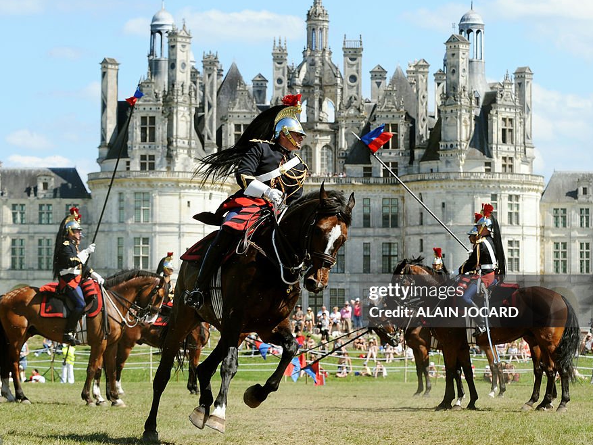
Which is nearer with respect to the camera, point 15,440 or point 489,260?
point 15,440

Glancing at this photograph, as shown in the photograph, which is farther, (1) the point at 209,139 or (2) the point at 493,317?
(1) the point at 209,139

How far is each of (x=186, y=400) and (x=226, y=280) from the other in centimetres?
1052

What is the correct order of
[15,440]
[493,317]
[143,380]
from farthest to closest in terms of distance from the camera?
1. [143,380]
2. [493,317]
3. [15,440]

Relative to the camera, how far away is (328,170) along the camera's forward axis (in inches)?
3106

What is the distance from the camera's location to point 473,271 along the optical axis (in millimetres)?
22813

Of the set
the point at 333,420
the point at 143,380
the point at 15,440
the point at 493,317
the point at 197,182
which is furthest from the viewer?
the point at 197,182

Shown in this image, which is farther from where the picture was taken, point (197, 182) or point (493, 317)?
point (197, 182)

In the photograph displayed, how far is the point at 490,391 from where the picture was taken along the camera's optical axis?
92.8 ft

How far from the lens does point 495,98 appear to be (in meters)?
76.9

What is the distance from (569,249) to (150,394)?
5556 cm

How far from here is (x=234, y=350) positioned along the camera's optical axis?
13.8 meters

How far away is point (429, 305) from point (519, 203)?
5265 centimetres

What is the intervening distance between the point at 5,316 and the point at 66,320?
1.42 meters

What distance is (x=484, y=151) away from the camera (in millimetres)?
74565

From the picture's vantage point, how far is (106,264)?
7282 centimetres

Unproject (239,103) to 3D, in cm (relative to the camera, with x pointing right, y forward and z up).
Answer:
(-401, 7718, 833)

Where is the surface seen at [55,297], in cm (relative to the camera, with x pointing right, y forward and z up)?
(-502, 2307, -157)

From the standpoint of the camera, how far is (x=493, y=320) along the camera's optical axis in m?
22.5

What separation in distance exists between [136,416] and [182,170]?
54.7 m

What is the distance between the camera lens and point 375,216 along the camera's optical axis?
254 feet

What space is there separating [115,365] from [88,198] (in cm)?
5502

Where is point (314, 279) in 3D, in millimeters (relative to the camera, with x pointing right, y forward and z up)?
(206, 12985, -671)
